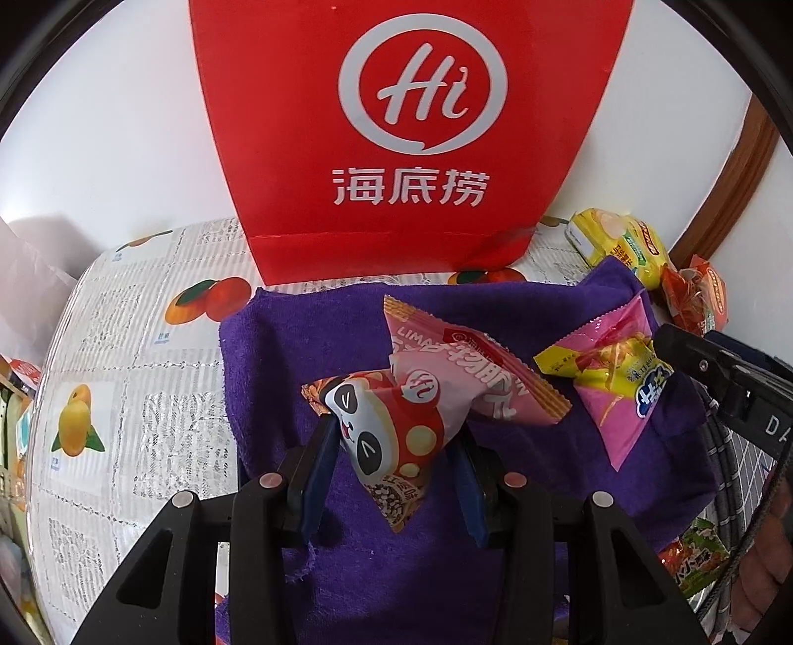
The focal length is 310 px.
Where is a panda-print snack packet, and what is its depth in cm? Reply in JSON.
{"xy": [397, 415], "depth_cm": 8.7}
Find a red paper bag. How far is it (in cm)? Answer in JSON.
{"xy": [409, 135], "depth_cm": 13.3}
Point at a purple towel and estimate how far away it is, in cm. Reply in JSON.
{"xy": [420, 585], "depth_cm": 12.4}
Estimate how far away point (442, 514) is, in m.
0.147
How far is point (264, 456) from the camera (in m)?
0.140
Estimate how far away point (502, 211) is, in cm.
18.9
